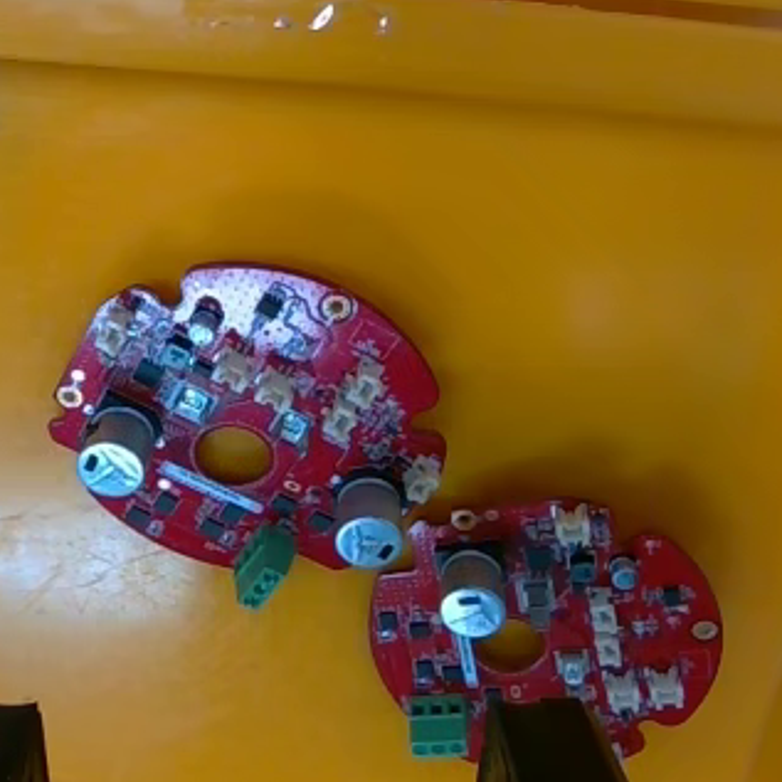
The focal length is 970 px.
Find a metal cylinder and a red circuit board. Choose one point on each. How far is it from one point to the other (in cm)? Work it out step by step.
Metal cylinder: at (472, 590), depth ≈ 23.5 cm
Red circuit board: at (287, 361), depth ≈ 22.4 cm
Difference in the image plane ≈ 7.3 cm
Depth difference = 23.5 − 22.4 = 1.1 cm
Straight-line distance = √(difference in the image plane² + depth difference²) = √(7.3² + 1.1²) = 7.4 cm
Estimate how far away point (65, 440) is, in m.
0.241
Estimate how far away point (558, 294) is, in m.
0.232
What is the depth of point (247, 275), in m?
0.217
